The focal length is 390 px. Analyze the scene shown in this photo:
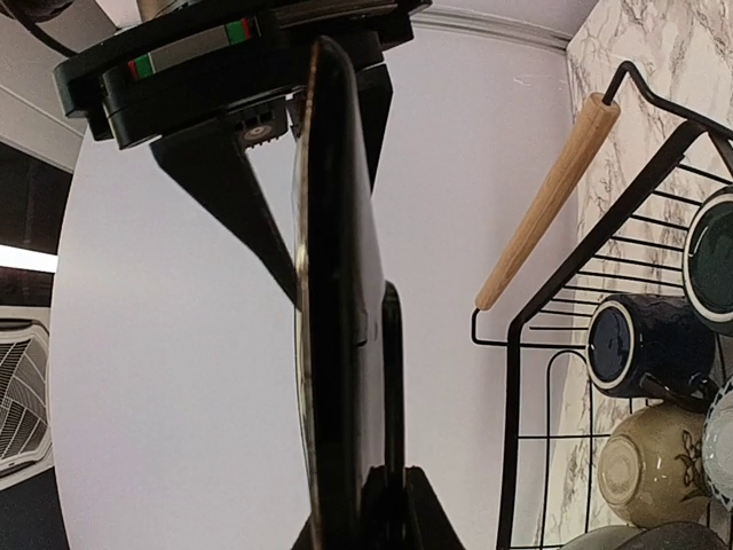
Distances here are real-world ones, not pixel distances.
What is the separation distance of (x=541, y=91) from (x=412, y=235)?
36.4cm

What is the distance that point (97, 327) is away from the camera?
1.847 feet

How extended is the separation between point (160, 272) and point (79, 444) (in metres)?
0.39

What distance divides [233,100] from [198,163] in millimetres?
18

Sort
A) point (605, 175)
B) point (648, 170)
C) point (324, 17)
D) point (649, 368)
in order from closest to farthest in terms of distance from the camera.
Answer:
point (324, 17) → point (648, 170) → point (649, 368) → point (605, 175)

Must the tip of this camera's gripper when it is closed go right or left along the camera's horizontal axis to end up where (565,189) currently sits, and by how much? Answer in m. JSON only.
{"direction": "right", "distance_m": 0.111}

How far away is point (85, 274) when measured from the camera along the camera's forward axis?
1.871 feet

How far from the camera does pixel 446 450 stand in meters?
0.55

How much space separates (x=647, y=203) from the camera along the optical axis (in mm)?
360

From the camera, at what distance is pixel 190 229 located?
57.4 cm

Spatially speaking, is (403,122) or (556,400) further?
(403,122)

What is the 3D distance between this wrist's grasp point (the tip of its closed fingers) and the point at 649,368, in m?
0.23

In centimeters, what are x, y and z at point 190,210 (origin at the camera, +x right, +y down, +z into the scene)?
(-29.9, -11.8, 57.6)

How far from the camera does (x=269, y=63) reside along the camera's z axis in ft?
0.26

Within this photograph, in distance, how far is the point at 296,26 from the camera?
0.273 ft

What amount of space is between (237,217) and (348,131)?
0.06 m

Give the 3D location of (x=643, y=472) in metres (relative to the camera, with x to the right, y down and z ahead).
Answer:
(0.200, 0.141, 0.215)

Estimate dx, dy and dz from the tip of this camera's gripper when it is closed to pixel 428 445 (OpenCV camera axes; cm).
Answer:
(8.3, 19.5, 45.9)

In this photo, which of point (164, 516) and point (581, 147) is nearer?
point (581, 147)

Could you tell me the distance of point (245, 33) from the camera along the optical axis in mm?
73

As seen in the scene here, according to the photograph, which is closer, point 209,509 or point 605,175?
point 605,175

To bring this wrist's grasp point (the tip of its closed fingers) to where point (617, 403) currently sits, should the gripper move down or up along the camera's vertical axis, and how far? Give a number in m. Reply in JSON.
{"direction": "down", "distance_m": 0.091}

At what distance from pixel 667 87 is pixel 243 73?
0.46 m

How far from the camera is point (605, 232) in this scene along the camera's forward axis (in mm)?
222

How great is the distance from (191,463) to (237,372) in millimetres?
187

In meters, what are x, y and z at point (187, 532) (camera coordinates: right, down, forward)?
(-0.333, 0.444, 0.535)

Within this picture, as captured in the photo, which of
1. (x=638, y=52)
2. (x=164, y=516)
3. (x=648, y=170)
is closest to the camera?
(x=648, y=170)
